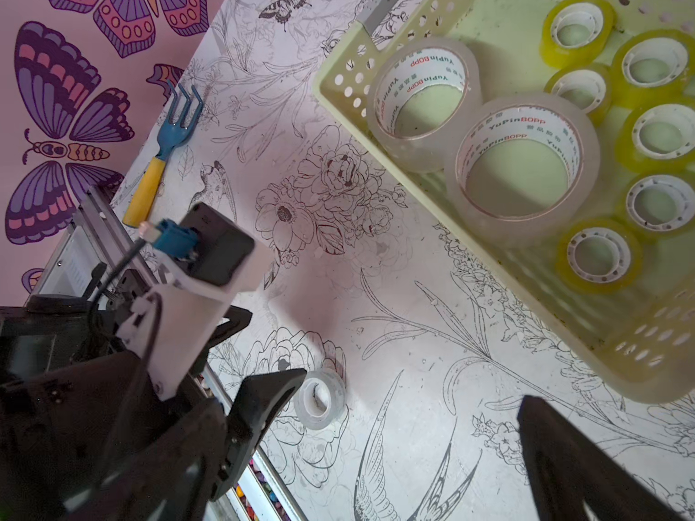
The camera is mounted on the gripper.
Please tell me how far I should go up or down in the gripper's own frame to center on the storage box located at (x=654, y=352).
It's 1.1 inches down in the gripper's frame.
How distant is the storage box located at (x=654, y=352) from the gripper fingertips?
My estimate: 6.1 inches.
